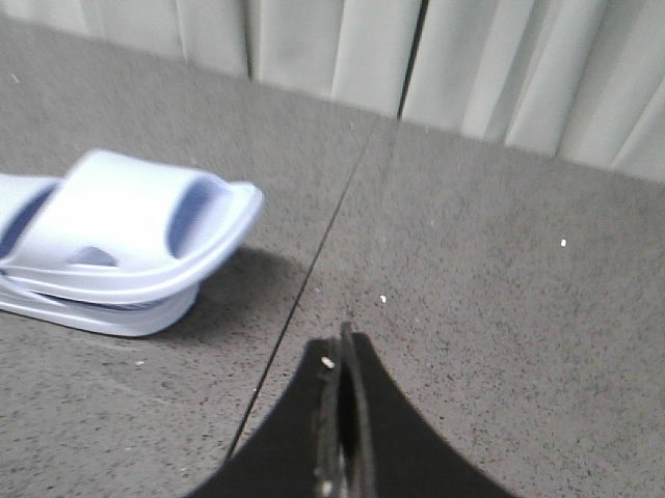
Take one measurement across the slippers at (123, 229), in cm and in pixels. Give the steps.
True size ≈ 12.0 cm
Edges: (101, 334), (138, 159)
Apparent size = √((138 − 101)² + (334 − 159)²) = 179 px
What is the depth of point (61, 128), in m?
0.54
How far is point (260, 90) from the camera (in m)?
0.65
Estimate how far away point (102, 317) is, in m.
0.34
